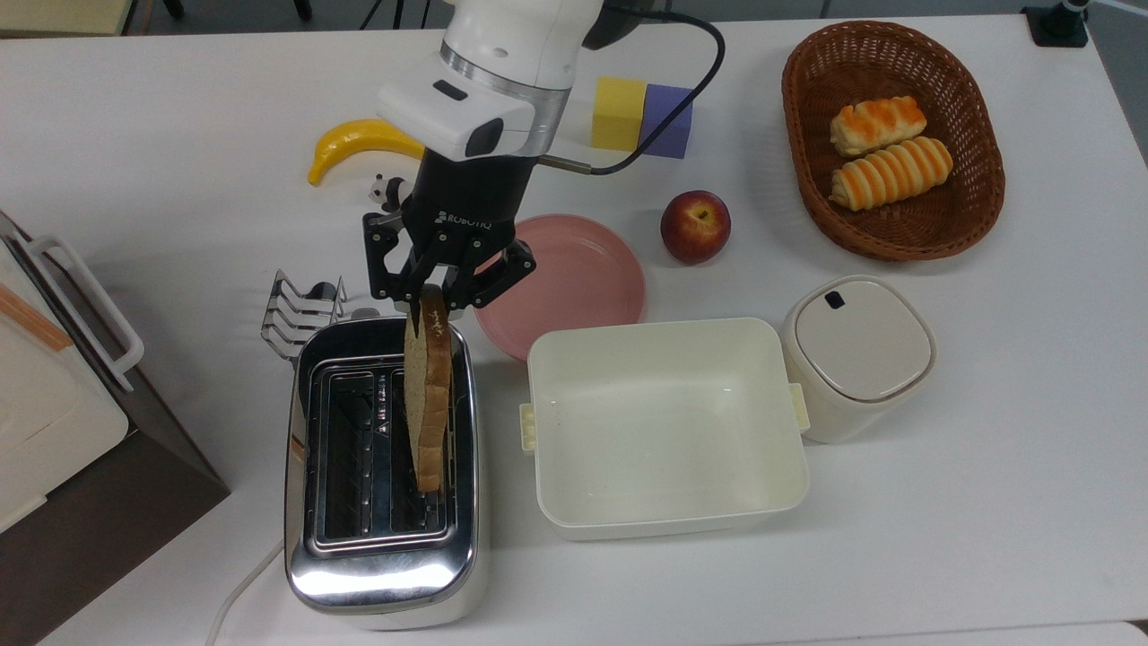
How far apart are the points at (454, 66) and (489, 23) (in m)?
0.035
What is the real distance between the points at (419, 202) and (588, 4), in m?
0.175
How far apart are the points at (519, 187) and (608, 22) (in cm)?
14.2
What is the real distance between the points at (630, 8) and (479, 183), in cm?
17.4
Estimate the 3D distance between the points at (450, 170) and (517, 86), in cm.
7.4
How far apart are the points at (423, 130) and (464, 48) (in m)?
0.062
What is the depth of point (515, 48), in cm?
47.3
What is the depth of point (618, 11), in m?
0.568
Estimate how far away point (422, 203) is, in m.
0.552
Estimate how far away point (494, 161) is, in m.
0.523
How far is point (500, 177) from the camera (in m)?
0.525
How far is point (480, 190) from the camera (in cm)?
52.6
